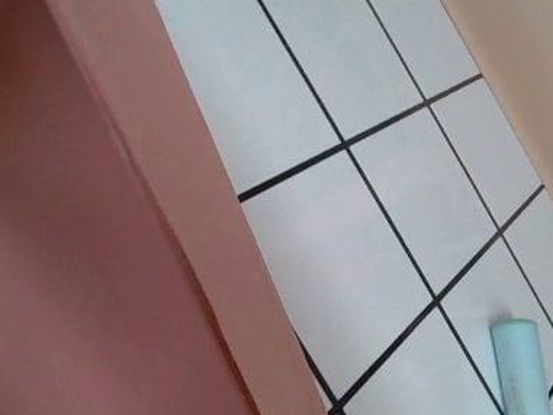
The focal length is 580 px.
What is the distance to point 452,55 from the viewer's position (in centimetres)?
43.2

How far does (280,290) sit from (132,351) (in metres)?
0.106

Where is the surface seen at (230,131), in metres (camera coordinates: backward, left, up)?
(-0.268, 0.021, 0.034)

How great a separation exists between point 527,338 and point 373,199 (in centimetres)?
11.8

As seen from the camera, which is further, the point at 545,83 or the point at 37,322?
the point at 545,83

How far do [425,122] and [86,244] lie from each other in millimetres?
277

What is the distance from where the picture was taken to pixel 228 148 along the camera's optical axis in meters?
0.263

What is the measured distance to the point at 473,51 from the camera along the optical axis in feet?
1.511

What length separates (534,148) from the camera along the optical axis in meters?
0.461

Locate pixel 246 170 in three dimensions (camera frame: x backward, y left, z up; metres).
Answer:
(-0.264, 0.014, 0.016)

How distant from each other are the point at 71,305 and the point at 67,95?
0.179ft

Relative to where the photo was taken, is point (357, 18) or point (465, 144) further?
point (465, 144)

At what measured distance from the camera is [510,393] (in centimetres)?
30.7

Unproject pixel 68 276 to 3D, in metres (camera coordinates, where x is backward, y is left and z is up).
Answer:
(-0.151, 0.054, -0.018)

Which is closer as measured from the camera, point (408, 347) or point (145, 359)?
point (145, 359)

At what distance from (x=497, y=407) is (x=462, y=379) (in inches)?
1.24

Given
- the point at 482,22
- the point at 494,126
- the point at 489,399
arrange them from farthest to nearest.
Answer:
1. the point at 482,22
2. the point at 494,126
3. the point at 489,399

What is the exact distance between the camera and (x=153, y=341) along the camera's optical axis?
0.485 ft

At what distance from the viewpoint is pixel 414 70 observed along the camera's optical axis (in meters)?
0.391

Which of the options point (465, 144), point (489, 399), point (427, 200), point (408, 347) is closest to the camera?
point (408, 347)

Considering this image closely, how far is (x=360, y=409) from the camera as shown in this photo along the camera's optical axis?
0.818 feet

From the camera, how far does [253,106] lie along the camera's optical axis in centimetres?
28.3

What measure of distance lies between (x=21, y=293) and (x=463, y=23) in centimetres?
41.5
